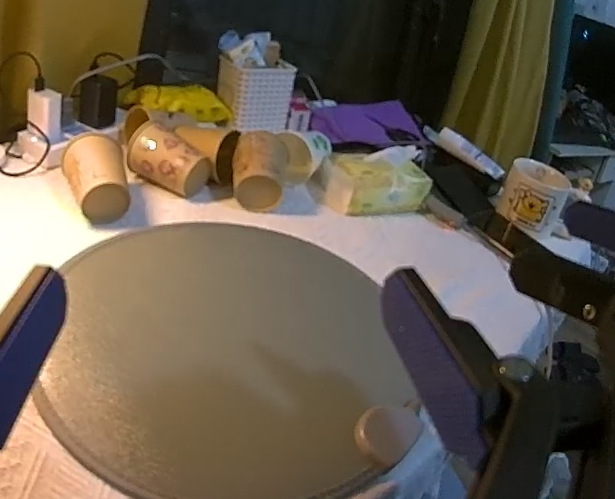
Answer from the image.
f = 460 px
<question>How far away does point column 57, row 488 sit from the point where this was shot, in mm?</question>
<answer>About 209mm.</answer>
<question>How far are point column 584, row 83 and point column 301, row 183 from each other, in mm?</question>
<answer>About 1719mm.</answer>
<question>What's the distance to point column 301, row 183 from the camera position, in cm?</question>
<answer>About 59.2cm.</answer>
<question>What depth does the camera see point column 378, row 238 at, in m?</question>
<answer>About 0.535m.</answer>
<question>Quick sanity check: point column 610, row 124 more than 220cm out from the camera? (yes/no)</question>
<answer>No.</answer>
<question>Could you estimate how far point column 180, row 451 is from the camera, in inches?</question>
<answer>About 10.1in.</answer>
